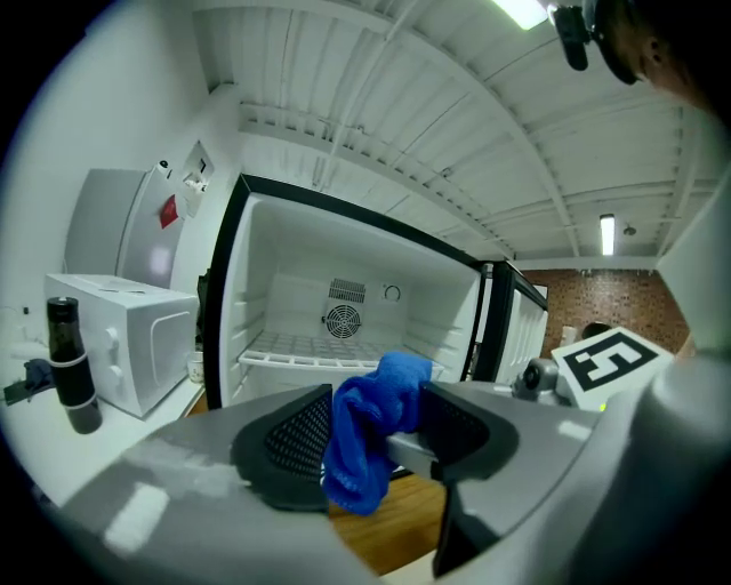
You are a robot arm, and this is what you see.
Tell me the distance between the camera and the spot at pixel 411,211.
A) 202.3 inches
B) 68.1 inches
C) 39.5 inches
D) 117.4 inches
D
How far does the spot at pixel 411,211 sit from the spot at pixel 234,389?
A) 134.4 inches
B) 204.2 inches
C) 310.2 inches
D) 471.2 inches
A
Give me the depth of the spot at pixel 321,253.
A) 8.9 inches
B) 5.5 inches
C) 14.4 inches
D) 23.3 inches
C
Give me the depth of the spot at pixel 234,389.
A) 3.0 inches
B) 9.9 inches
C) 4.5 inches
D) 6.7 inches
D
